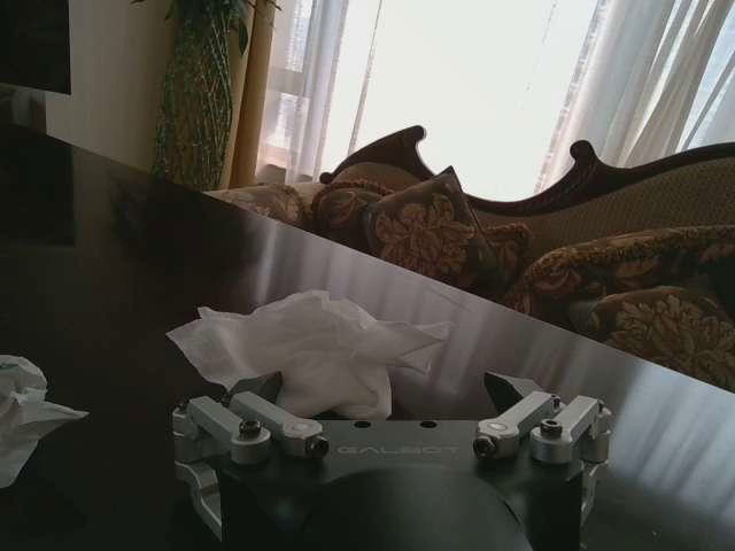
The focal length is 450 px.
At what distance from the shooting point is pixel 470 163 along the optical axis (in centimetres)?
210.6

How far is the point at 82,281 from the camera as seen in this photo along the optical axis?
0.877 ft

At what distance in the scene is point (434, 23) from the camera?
202.6cm

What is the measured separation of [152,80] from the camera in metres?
2.483

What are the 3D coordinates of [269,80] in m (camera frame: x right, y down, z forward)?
(-0.517, -1.093, 2.468)

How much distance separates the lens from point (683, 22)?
1659 mm

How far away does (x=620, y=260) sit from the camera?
1.176 metres

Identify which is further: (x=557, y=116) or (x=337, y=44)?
(x=337, y=44)

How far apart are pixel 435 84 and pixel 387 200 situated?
1.019 metres

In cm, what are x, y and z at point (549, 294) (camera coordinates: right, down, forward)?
(50.8, 4.4, 121.8)

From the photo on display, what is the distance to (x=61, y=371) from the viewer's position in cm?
19.3

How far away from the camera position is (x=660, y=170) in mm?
1312

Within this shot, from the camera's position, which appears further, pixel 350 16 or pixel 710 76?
pixel 350 16

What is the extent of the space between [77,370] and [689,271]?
129.7 cm

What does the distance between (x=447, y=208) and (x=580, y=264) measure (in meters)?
0.392

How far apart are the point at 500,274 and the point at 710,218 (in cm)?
57.1

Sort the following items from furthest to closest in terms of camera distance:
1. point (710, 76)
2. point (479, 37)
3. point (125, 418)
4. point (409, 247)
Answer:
point (479, 37) > point (710, 76) > point (409, 247) > point (125, 418)

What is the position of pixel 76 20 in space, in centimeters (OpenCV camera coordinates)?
(-132.1, -119.3, 204.9)

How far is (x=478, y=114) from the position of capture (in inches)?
80.21

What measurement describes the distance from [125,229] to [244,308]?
0.500 feet

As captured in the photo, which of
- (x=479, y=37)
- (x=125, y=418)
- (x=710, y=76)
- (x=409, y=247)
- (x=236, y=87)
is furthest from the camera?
(x=236, y=87)

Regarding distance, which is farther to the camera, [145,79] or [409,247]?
[145,79]

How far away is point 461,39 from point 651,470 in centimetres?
214.4
